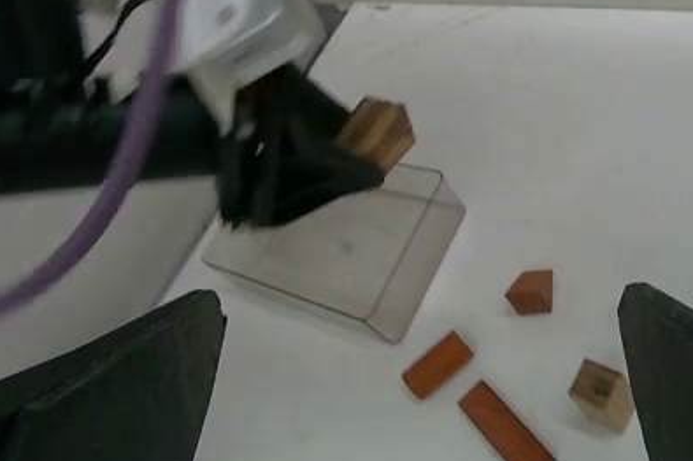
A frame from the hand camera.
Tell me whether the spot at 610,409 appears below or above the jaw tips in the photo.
Below.
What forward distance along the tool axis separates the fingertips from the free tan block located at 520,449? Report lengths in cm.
About 11.7 centimetres.
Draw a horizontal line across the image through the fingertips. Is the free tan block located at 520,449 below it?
Yes.
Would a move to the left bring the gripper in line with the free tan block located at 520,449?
No.
